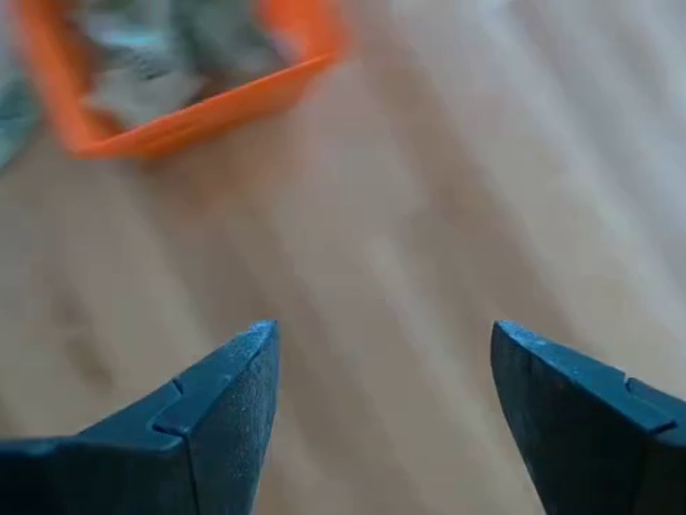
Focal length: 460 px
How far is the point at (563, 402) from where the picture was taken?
76 millimeters
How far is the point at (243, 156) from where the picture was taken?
236 millimeters
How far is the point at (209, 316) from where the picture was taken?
226 millimeters
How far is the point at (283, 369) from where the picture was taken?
227 millimeters
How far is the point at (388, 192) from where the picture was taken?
240 millimeters
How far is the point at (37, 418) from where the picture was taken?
215 millimeters
